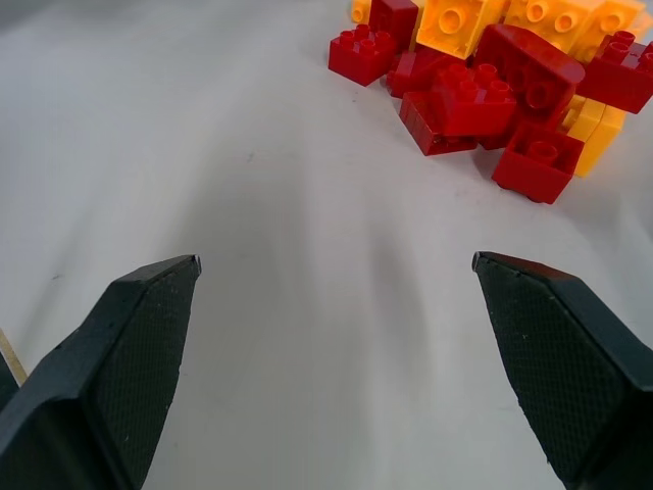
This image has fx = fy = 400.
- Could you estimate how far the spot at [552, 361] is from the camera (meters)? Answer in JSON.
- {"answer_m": 0.071}
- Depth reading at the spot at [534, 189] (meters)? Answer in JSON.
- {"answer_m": 0.204}
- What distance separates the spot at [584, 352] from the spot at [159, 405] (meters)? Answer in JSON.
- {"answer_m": 0.075}
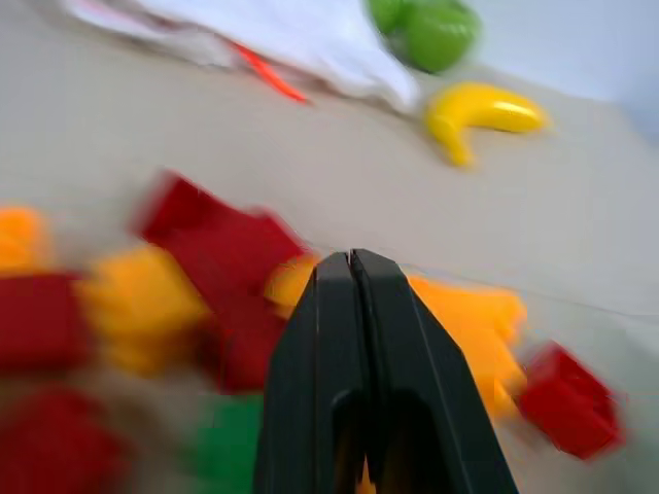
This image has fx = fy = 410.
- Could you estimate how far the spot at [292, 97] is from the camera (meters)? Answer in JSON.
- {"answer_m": 0.317}
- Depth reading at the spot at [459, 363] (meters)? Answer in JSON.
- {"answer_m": 0.063}
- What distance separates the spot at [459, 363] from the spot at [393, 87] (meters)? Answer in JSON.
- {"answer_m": 0.317}
